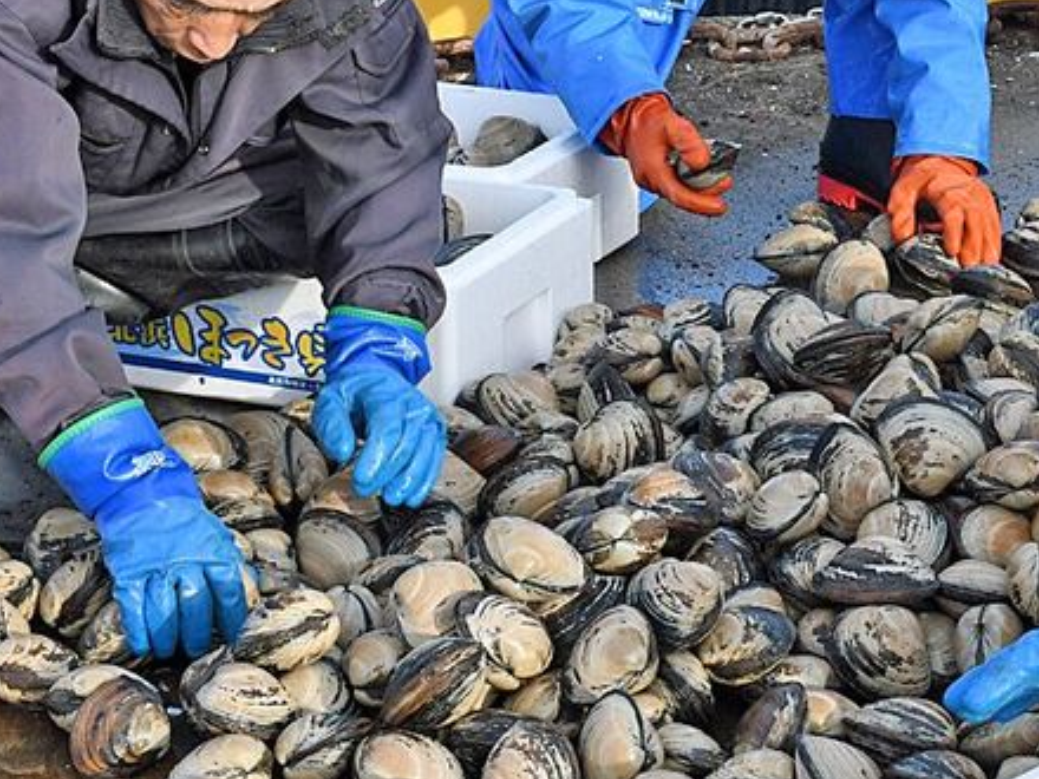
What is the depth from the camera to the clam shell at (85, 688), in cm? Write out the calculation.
Edge pixels: (54, 724), (128, 669)
Real size across the line of sight ~ 10.6 cm
Size in the image = sqrt((128 - 54)**2 + (724 - 669)**2) = 92 px
Focal length ~ 2360 px
Distance from the camera = focal length * real size / size in the image = 2360 * 10.6 / 92 = 271.9 cm
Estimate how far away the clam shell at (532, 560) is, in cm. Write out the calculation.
Edge pixels: (478, 533), (582, 592)
Real size across the line of sight ~ 14.2 cm
Size in the image = sqrt((582 - 478)**2 + (592 - 533)**2) = 120 px
Distance from the camera = focal length * real size / size in the image = 2360 * 14.2 / 120 = 279.3 cm
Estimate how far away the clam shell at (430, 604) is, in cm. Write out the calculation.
Edge pixels: (399, 635), (468, 566)
Real size across the line of sight ~ 11.4 cm
Size in the image = sqrt((468 - 399)**2 + (635 - 566)**2) = 98 px
Distance from the camera = focal length * real size / size in the image = 2360 * 11.4 / 98 = 274.5 cm
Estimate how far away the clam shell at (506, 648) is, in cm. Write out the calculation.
Edge pixels: (487, 595), (531, 680)
Real size across the line of sight ~ 10.9 cm
Size in the image = sqrt((531 - 487)**2 + (680 - 595)**2) = 96 px
Distance from the camera = focal length * real size / size in the image = 2360 * 10.9 / 96 = 268.0 cm
